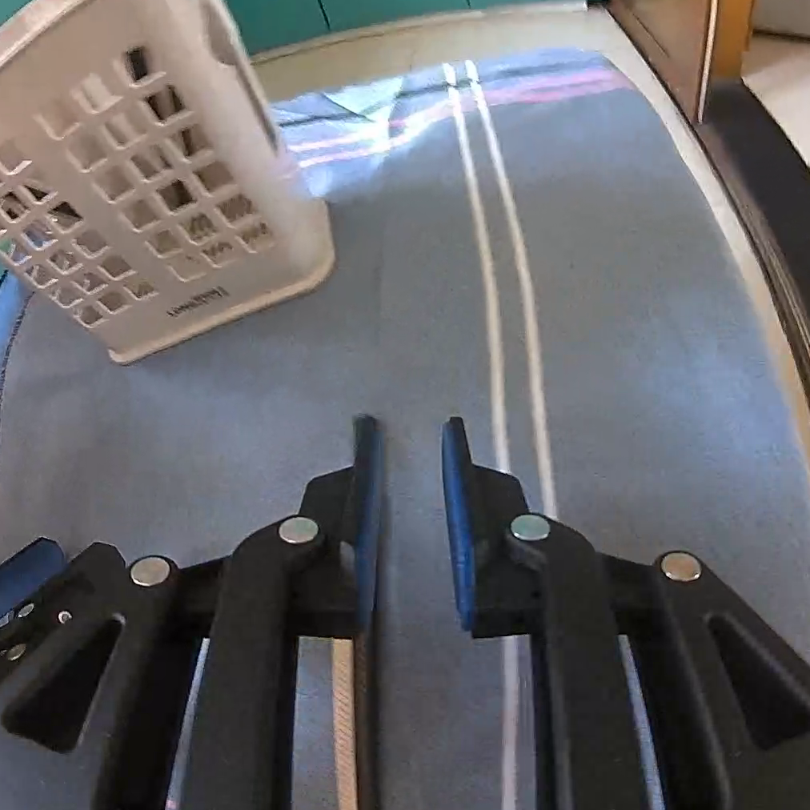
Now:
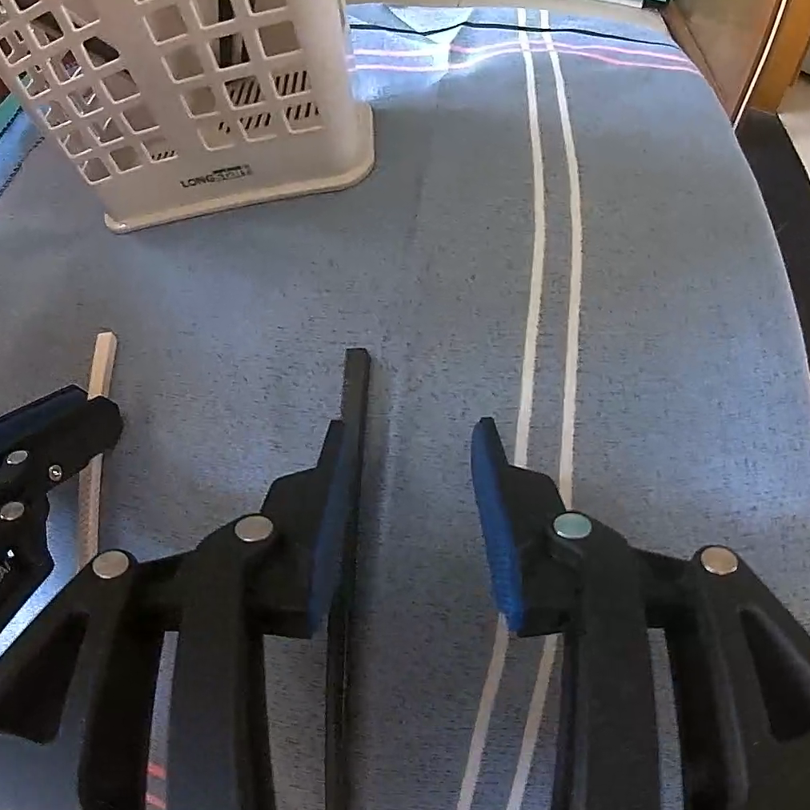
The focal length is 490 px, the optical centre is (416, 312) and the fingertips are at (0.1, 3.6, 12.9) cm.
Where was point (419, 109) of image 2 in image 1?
[368, 194]
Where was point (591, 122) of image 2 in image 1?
[527, 172]
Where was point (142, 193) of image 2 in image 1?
[135, 327]
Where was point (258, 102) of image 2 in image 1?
[213, 234]
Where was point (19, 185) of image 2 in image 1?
[24, 336]
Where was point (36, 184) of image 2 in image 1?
[39, 333]
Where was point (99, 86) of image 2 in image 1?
[72, 245]
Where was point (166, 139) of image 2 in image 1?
[144, 279]
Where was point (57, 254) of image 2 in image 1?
[72, 391]
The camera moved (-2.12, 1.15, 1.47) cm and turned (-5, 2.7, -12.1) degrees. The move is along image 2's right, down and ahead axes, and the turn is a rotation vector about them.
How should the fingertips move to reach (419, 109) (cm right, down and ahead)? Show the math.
Match in image 1: (368, 194)
Lens distortion: small
With the camera's turn undone = (368, 194) rotated by (5, -2.7, 12.1) degrees = (374, 137)
Parallax in x = 374 − 419 = -45 px
Pixels from centre = 374 − 416 = -42 px
Depth = (focal length × move right − pixels from centre × move ahead) / parallax = (490 × (-2.12) − (-42) × 1.47) / (-45) = (-1038.8 − (-61.74)) / (-45) = -977.06 / (-45) = 21.7 cm
Right of the camera ≈ 0.1 cm
Down from the camera ≈ -9.6 cm
Offset = (right, down, depth) − fingertips = (0.1, -9.6, 21.7) − (0.1, 3.6, 12.9) = (0.0, -13.2, 8.8) cm
Between the fingers? no
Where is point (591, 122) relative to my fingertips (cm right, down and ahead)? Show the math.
Match in image 1: (527, 172)
Lens distortion: too large to triangulate
Depth ≈ 18.6 cm
Right of the camera ≈ 7.4 cm
Down from the camera ≈ -8.0 cm
Offset = (right, down, depth) − fingertips = (7.4, -8.0, 18.6) − (0.1, 3.6, 12.9) = (7.3, -11.6, 5.7) cm
Between the fingers? no
